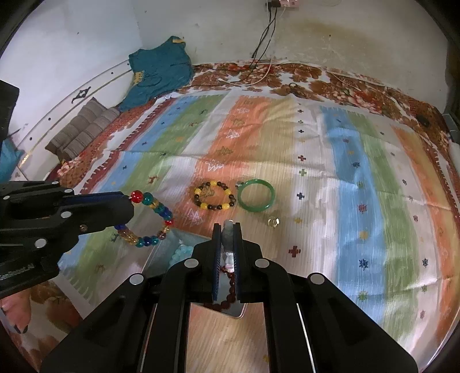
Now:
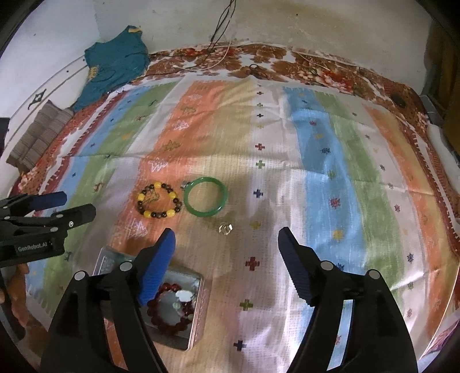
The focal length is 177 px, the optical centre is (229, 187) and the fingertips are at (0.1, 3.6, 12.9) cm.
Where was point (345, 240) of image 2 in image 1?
[369, 241]
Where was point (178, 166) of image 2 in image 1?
[232, 168]
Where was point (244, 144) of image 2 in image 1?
[288, 155]
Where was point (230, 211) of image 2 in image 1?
[277, 208]
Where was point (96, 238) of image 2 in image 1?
[151, 223]
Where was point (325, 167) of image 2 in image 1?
[355, 178]
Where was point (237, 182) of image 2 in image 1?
[283, 186]
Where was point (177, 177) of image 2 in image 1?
[231, 177]
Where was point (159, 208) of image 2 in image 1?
[215, 202]
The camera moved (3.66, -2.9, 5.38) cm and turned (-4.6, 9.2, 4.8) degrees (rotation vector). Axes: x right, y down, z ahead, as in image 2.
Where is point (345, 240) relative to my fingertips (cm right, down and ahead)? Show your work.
In image 1: (369, 241)
Lens distortion: noticeable, but triangulation still works here
Without the rotation = (369, 241) rotated by (4.6, -9.2, -4.8) degrees = (329, 212)
Parallax in y = 212 - 240 = -28 px
Pixels from centre = 212 - 187 = 25 px
Depth = (focal length * move down - pixels from centre * move ahead) / parallax = (177 * (-2.9) - 25 * 5.38) / (-28) = (-513.3 - 134.5) / (-28) = -647.8 / (-28) = 23.1 cm
Right of the camera: about 18.7 cm
Down from the camera: about 8.5 cm
From the fingertips = (right, down, depth) - fingertips = (18.7, 8.5, 23.1) - (0.1, 3.6, 12.9) = (18.6, 4.9, 10.2) cm
Is that point where the fingertips would close? no
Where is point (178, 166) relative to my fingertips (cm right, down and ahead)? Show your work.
In image 1: (232, 168)
Lens distortion: too large to triangulate
Depth: about 31.5 cm
Right of the camera: about -9.5 cm
Down from the camera: about -3.9 cm
From the fingertips = (right, down, depth) - fingertips = (-9.5, -3.9, 31.5) - (0.1, 3.6, 12.9) = (-9.6, -7.5, 18.6) cm
Is that point where the fingertips would close? no
